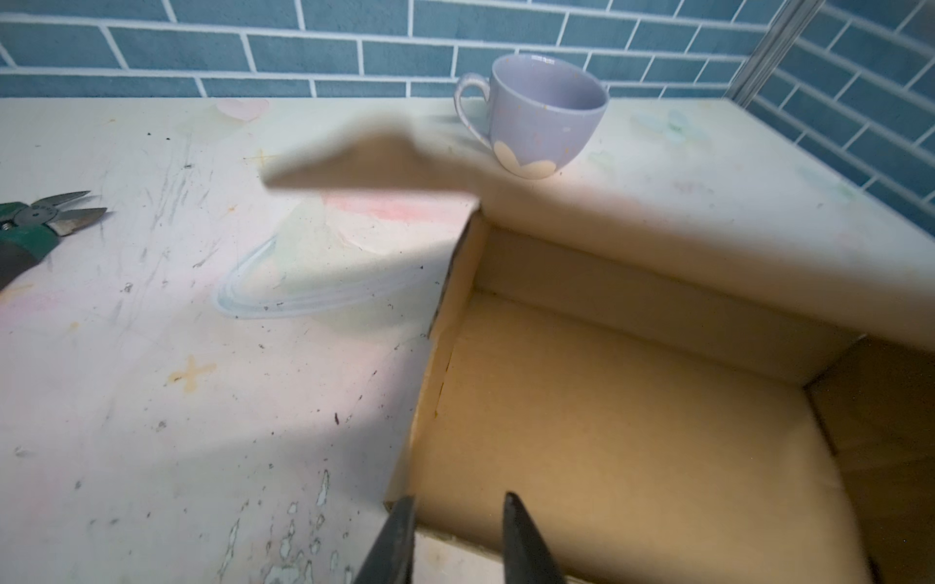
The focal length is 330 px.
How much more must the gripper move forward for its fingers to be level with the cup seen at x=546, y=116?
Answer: Around 27.3 centimeters
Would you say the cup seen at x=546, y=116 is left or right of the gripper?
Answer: Right
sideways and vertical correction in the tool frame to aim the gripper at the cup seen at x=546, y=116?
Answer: Right 8.0 centimeters, up 10.3 centimeters
